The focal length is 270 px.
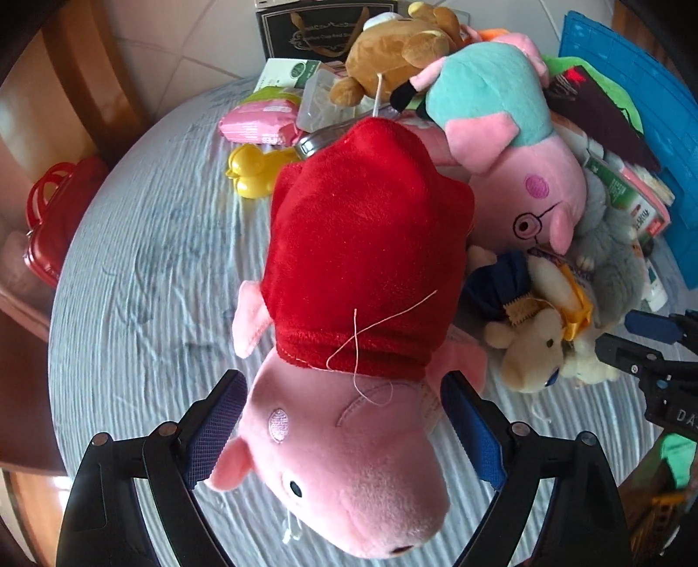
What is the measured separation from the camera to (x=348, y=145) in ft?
0.314

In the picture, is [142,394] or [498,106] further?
[142,394]

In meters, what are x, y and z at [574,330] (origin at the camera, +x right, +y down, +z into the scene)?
(0.139, 0.023, 0.118)

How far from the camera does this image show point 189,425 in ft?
0.231

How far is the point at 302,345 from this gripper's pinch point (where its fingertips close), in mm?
42

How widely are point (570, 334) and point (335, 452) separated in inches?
5.89

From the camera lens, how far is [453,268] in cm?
10.0

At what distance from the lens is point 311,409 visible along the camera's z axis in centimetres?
8.9

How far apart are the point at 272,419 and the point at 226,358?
10.4 cm

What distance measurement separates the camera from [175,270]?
0.728 feet

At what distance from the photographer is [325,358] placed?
3.63 inches

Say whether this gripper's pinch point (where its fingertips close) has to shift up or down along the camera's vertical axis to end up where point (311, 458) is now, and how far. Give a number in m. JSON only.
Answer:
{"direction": "down", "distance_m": 0.023}

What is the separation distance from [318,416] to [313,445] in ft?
0.035

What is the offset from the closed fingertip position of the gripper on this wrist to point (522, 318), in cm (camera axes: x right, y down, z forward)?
(10.7, -1.9, 0.6)

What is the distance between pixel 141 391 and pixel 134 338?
53mm

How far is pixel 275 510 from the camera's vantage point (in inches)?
4.88

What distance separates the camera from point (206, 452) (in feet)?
0.233

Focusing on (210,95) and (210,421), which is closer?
(210,421)

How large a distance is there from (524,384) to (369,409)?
0.338 ft

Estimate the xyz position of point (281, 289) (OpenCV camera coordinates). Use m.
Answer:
(-0.024, -0.001, 0.099)

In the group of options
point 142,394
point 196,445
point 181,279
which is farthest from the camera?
point 181,279

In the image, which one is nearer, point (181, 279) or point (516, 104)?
point (516, 104)

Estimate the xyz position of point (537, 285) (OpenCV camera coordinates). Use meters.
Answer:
(0.120, -0.004, 0.137)

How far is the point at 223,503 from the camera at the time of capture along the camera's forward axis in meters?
0.123

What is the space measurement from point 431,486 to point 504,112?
0.199 meters

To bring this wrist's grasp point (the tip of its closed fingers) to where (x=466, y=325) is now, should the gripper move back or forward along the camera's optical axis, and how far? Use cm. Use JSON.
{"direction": "forward", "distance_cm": 3.7}

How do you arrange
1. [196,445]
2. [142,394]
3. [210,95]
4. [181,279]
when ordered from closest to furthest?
1. [196,445]
2. [142,394]
3. [181,279]
4. [210,95]
